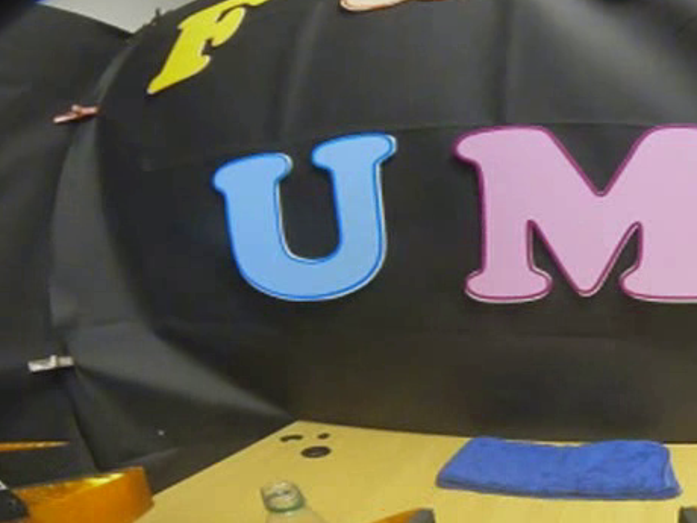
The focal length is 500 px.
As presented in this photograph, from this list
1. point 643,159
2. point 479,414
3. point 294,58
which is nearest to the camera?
point 643,159

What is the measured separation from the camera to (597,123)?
2.006 feet

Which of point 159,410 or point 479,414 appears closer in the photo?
point 479,414

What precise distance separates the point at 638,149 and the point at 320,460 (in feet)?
2.479

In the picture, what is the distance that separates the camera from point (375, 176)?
2.482 ft

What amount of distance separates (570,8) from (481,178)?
1.142ft

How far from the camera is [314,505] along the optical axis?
2.066 feet

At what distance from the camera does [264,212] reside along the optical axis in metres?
0.851

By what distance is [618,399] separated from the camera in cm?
62.6

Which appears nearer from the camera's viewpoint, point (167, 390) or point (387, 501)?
point (387, 501)

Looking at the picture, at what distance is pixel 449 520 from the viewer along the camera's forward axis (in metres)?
0.547

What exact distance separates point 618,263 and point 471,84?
1.264 feet

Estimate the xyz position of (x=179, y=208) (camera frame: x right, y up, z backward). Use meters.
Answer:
(-0.359, 0.131, -0.962)

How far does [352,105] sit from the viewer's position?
0.790 metres

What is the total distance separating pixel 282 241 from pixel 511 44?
51.0 cm

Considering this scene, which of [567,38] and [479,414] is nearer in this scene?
[567,38]

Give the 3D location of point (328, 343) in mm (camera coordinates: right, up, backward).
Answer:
(-38, -156, -838)

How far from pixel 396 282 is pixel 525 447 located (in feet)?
1.237

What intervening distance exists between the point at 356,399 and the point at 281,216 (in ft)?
1.258

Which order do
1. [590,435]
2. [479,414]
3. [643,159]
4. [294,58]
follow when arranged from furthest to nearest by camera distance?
[294,58]
[479,414]
[590,435]
[643,159]

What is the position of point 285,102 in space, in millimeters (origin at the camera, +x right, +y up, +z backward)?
(-139, 324, -851)

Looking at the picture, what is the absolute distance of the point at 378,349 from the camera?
79.8cm

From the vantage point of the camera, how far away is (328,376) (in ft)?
2.795
